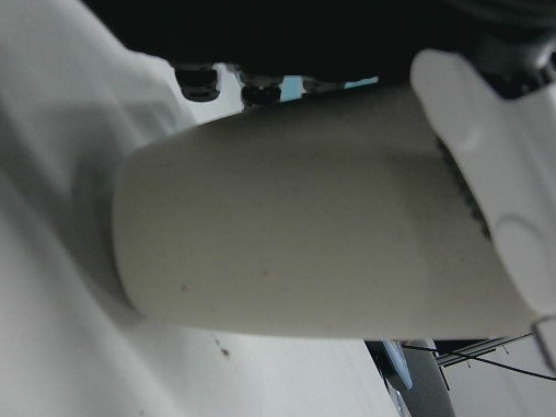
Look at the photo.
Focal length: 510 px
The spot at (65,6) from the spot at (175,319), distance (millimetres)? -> 126 mm
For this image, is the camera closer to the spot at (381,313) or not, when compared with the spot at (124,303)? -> yep
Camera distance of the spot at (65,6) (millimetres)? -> 185 mm
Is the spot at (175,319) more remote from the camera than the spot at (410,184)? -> yep
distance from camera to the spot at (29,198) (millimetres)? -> 126 mm
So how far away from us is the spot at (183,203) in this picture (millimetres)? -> 122 mm
